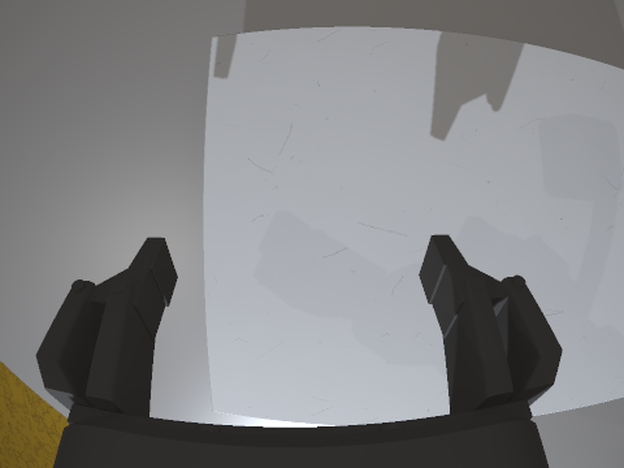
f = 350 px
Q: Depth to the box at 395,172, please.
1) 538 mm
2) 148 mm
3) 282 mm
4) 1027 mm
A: 2) 148 mm
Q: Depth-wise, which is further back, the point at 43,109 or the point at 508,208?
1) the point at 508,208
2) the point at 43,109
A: 2) the point at 43,109
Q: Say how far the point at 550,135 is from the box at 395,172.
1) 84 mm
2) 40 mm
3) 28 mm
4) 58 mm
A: 1) 84 mm
